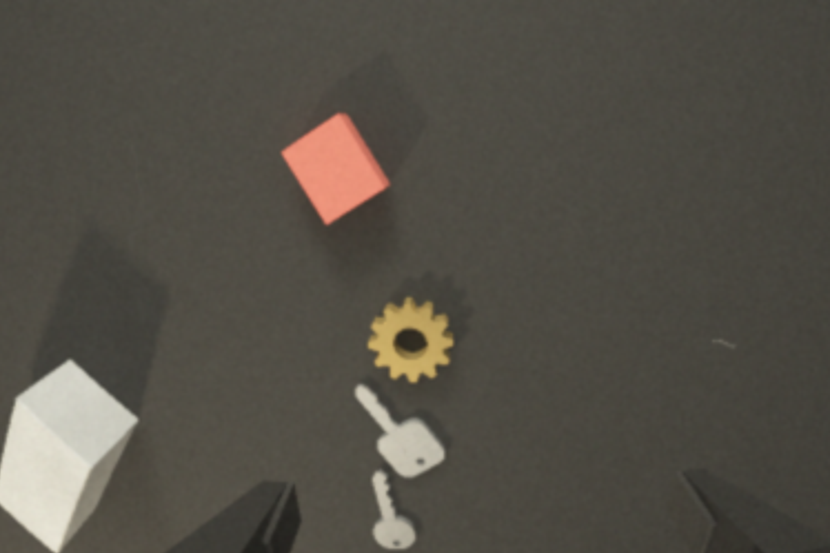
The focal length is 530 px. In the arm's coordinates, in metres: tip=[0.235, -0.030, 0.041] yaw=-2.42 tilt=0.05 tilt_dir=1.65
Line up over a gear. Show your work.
Gear: at (411, 320)
Going straight down, the gripper lands at: (479, 356)
Gap right in the image ≈ -0.027 m
Gap up in the image ≈ 0.018 m
Image right, in the arm's axes = (cos(yaw), sin(yaw)) = (cos(-2.42), sin(-2.42)) = (-0.751, -0.661)
Image up, in the arm's axes = (-sin(yaw), cos(yaw)) = (0.661, -0.751)
Move = gap right × image right + gap up × image up = -0.027 × (-0.751, -0.661) + 0.018 × (0.661, -0.751) = (0.032, 0.004) m
New position = tip + move = (0.235, -0.030) + (0.032, 0.004) = (0.267, -0.026) m
Distance to move = √(0.032² + 0.004²) = 0.032 m
Lined up already (within 0.02 m)? 0.032 ≥ 0.02, so no
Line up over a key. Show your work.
Key: at (402, 438)
Going straight down, the gripper lands at: (479, 356)
Gap right in the image ≈ -0.034 m
Gap up in the image ≈ -0.038 m
Image right, in the arm's axes = (cos(yaw), sin(yaw)) = (cos(-2.42), sin(-2.42)) = (-0.751, -0.661)
Image up, in the arm's axes = (-sin(yaw), cos(yaw)) = (0.661, -0.751)
Move = gap right × image right + gap up × image up = -0.034 × (-0.751, -0.661) + (-0.038) × (0.661, -0.751) = (0.000, 0.051) m
New position = tip + move = (0.235, -0.030) + (0.000, 0.051) = (0.235, 0.021) m
Distance to move = √(0.000² + 0.051²) = 0.051 m
Lined up already (within 0.02 m)? 0.051 ≥ 0.02, so no
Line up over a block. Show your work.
Block: at (336, 167)
Going straight down, the gripper lands at: (479, 356)
Gap right in the image ≈ -0.051 m
Gap up in the image ≈ 0.078 m
Image right, in the arm's axes = (cos(yaw), sin(yaw)) = (cos(-2.42), sin(-2.42)) = (-0.751, -0.661)
Image up, in the arm's axes = (-sin(yaw), cos(yaw)) = (0.661, -0.751)
Move = gap right × image right + gap up × image up = -0.051 × (-0.751, -0.661) + 0.078 × (0.661, -0.751) = (0.090, -0.025) m
New position = tip + move = (0.235, -0.030) + (0.090, -0.025) = (0.325, -0.055) m
Distance to move = √(0.090² + (-0.025)²) = 0.093 m
Lined up already (within 0.02 m)? 0.093 ≥ 0.02, so no
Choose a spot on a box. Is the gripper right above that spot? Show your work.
Box: at (61, 454)
Going straight down, the gripper lands at: (479, 356)
Gap right in the image ≈ -0.189 m
Gap up in the image ≈ -0.033 m
Image right, in the arm's axes = (cos(yaw), sin(yaw)) = (cos(-2.42), sin(-2.42)) = (-0.751, -0.661)
Image up, in the arm's axes = (-sin(yaw), cos(yaw)) = (0.661, -0.751)
Move = gap right × image right + gap up × image up = -0.189 × (-0.751, -0.661) + (-0.033) × (0.661, -0.751) = (0.120, 0.150) m
New position = tip + move = (0.235, -0.030) + (0.120, 0.150) = (0.355, 0.120) m
Distance to move = √(0.120² + 0.150²) = 0.192 m
Lined up (within 0.02 m)? 0.192 ≥ 0.02, so no
